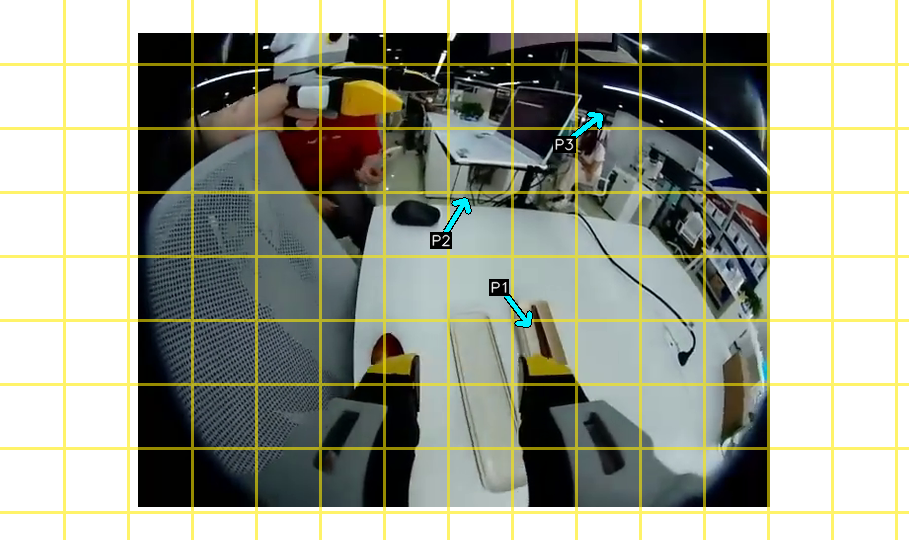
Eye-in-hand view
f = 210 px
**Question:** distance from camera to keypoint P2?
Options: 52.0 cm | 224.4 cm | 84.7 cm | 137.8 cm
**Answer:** 224.4 cm

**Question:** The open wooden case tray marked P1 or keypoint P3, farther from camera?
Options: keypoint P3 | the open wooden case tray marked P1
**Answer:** keypoint P3

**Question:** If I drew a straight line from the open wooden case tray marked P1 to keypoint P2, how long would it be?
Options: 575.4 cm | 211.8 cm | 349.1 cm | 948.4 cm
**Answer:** 211.8 cm

